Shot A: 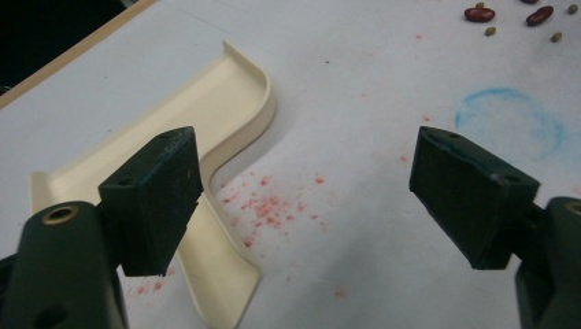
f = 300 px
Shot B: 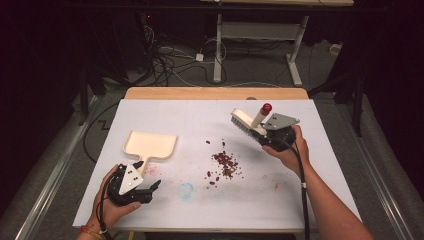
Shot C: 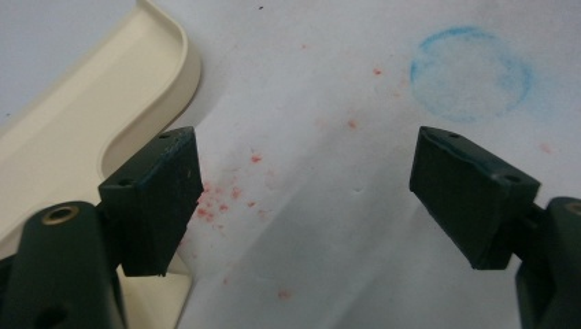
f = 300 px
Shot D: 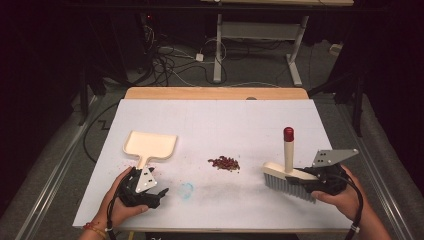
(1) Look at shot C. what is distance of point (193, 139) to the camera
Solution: 10.2 cm
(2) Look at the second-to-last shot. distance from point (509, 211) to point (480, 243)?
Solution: 1.1 cm
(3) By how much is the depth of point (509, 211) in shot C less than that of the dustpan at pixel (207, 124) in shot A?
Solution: 14.4 cm
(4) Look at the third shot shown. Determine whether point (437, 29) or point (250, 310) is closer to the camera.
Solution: Point (250, 310)
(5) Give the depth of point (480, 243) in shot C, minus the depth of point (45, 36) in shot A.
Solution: -129.4 cm
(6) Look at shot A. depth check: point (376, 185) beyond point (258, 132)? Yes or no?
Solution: No
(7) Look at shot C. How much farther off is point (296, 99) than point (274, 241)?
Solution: 2.3 cm
